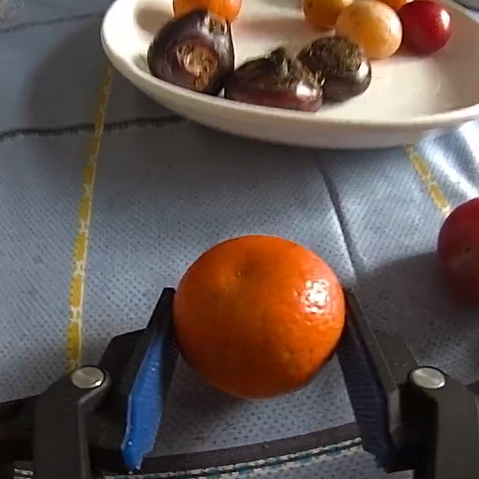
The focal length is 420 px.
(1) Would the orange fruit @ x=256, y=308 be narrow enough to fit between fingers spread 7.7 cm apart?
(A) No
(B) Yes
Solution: (B) Yes
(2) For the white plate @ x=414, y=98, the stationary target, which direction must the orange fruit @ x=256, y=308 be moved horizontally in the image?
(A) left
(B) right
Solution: (B) right
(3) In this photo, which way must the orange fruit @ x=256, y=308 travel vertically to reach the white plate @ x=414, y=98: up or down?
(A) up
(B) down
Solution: (A) up
